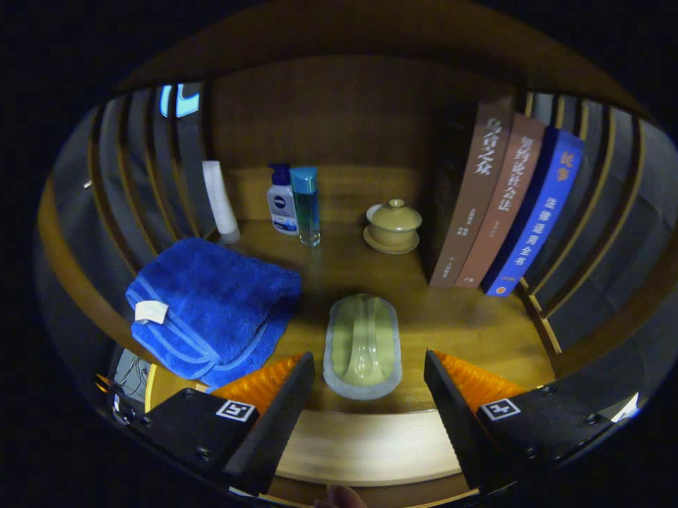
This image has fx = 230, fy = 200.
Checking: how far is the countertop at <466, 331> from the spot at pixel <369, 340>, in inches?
5.3
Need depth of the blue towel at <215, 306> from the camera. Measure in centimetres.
20.0
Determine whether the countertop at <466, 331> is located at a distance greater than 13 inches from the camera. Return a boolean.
false
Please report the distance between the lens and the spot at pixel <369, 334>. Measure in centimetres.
17.8
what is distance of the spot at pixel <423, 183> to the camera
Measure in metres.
0.347
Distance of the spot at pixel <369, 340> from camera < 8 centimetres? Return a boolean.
false
